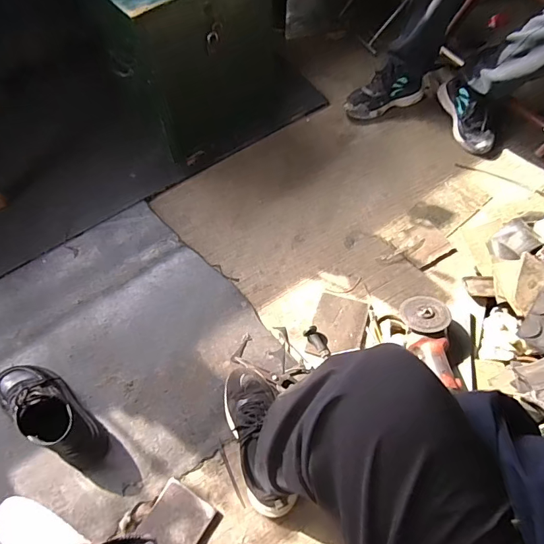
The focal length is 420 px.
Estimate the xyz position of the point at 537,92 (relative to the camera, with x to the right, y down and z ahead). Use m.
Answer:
(0.638, -0.428, 1.030)

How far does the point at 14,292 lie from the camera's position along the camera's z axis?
85.4cm

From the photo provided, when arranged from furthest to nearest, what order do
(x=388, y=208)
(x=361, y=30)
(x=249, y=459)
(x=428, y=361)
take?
(x=361, y=30), (x=388, y=208), (x=428, y=361), (x=249, y=459)

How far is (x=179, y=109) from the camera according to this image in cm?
96.3

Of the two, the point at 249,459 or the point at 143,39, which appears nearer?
the point at 249,459

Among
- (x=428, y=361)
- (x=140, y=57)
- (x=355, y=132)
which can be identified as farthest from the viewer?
(x=355, y=132)

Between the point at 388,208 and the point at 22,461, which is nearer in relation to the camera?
the point at 22,461

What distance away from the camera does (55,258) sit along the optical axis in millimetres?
906

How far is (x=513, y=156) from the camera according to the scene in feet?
3.539

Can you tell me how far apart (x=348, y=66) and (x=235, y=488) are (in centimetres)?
112.4

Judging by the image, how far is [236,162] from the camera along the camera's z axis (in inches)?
43.28

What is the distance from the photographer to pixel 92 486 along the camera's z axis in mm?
676

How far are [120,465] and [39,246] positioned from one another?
0.519m

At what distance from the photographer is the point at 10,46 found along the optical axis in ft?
3.420

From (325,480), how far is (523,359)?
583 millimetres

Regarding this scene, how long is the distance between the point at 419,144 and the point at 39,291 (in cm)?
97.4

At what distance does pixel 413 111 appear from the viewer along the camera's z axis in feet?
3.851

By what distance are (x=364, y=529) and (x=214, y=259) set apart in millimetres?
677

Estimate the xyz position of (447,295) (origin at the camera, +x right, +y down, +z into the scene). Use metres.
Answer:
(0.378, 0.054, 0.897)

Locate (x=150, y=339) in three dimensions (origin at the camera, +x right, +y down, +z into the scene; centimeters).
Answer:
(-24.1, 13.5, 81.5)

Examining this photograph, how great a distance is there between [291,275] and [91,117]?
73.6 centimetres

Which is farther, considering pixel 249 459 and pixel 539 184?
pixel 539 184

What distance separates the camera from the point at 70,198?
40.75 inches
